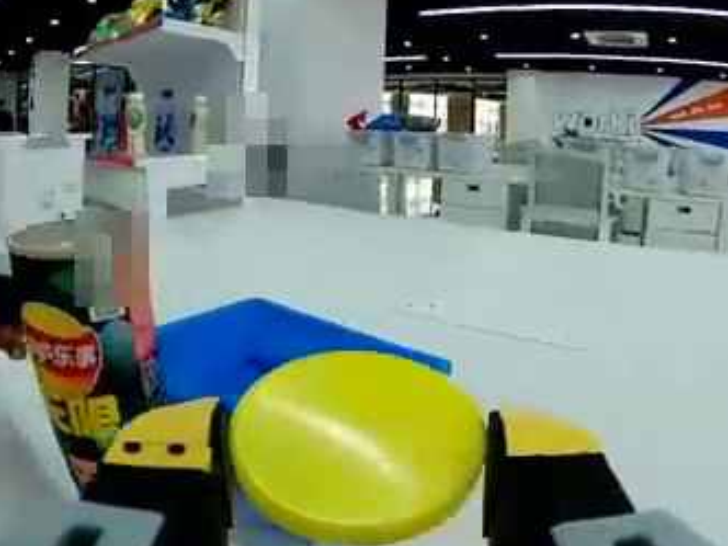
### Work out how much farther the shelf at [167, 97] lies from the camera than the point at [619, 404] does. Spell it out.
ninety-nine centimetres

### What distance separates the yellow lid at [356, 446] from the camera? Spell it out.
eleven centimetres

### Depth-wise, the point at [654, 325] or the point at [669, 128]: which comes first?
the point at [654, 325]

### Tell me the distance from the viewpoint to the point at [630, 435]. Spell it out.
thirty-five centimetres

### Find the distance between the point at [529, 240] and the camera. Spell it out.
one hundred seven centimetres

